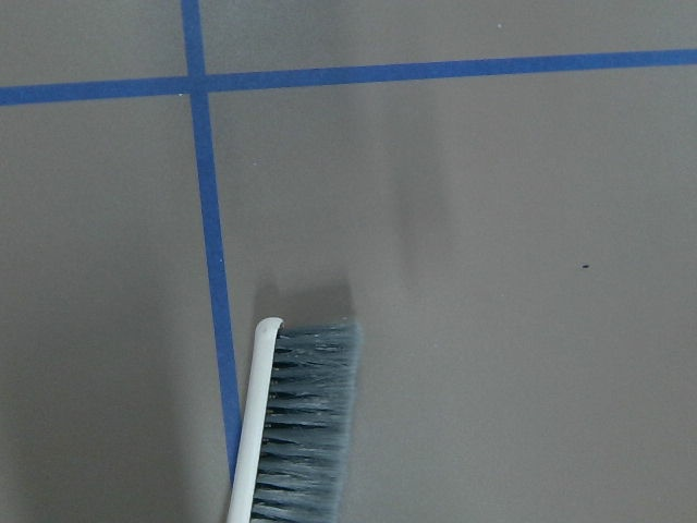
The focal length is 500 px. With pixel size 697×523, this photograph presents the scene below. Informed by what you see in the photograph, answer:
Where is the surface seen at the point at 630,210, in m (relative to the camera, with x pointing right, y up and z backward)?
(0.182, 0.032, -0.326)

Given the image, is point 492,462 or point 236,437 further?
point 492,462

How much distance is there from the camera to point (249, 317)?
11.64 inches

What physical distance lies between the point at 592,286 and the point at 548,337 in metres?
0.04

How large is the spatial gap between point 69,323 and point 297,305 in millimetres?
128

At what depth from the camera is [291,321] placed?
11.77 inches

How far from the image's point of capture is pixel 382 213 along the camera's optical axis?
305 mm

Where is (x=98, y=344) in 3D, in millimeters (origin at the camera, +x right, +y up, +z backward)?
(-142, -48, -284)

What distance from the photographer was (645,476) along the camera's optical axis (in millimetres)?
328

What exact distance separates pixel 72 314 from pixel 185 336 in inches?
2.48

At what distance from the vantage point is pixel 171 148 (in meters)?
0.29

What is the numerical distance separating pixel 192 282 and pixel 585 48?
0.29m

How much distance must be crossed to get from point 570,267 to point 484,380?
91mm

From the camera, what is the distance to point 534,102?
31.8cm

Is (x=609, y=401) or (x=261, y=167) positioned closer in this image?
(x=261, y=167)

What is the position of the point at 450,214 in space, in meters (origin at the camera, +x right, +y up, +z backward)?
(0.062, 0.028, -0.311)

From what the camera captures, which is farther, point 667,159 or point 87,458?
point 667,159

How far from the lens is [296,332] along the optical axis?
0.972ft

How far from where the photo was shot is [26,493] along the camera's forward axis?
0.915 ft

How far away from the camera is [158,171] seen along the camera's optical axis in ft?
0.94

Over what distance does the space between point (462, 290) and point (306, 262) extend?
0.321 feet
